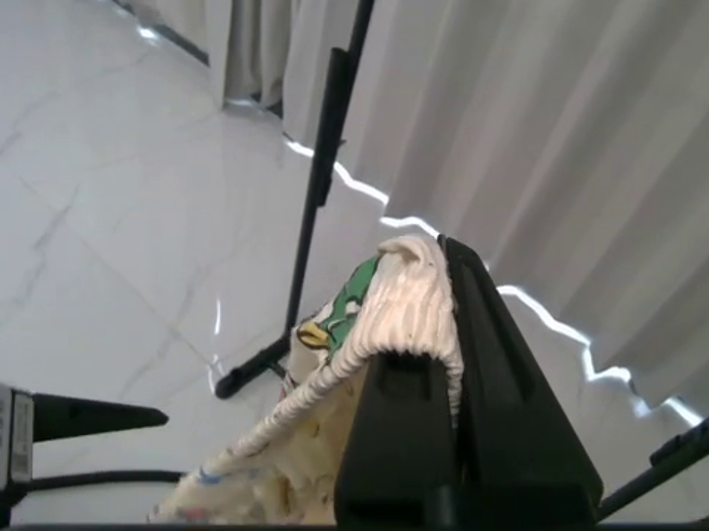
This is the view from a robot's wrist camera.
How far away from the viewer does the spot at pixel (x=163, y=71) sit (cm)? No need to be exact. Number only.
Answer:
201
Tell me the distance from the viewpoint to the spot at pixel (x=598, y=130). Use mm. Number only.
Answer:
1120
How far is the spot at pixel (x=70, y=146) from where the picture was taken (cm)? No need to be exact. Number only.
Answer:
156
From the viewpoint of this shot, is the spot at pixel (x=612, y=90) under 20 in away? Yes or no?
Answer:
No.
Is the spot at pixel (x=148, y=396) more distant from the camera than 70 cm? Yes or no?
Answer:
Yes.
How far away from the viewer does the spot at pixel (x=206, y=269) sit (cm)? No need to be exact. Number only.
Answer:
133
